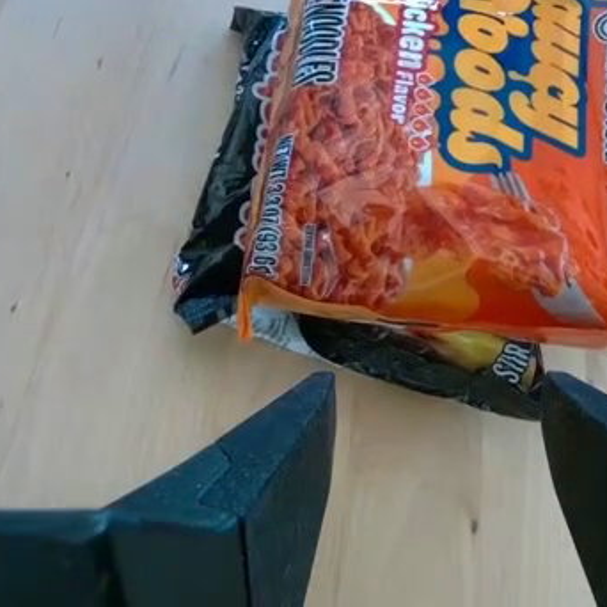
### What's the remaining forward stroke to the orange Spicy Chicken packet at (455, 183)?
0.048 metres

